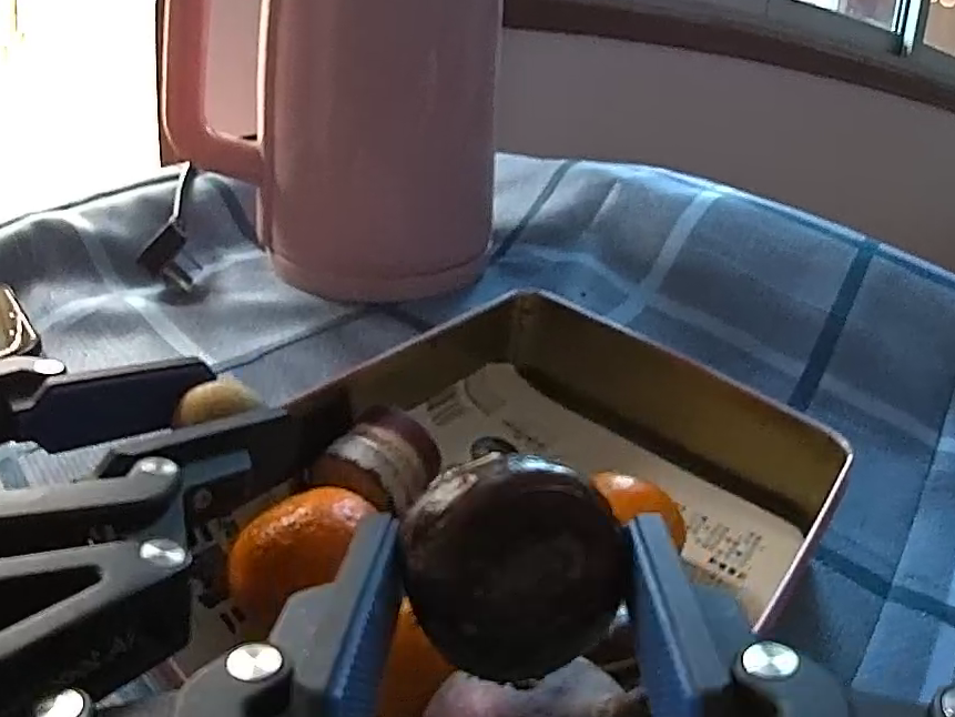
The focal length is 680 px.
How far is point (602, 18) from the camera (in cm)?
108.5
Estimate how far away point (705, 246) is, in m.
0.380
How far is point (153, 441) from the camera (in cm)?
12.5
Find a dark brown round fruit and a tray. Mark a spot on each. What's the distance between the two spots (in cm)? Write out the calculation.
Dark brown round fruit: pixel (517, 561), depth ≈ 10.7 cm
Tray: pixel (529, 360), depth ≈ 29.8 cm
Offset in the image plane ≈ 3.4 cm
Depth offset = 29.8 - 10.7 = 19.1 cm
Distance = sqrt(offset in the image plane^2 + depth offset^2) = sqrt(3.4^2 + 19.1^2) = 19.4 cm
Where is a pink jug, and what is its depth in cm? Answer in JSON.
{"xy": [369, 164], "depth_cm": 33.4}
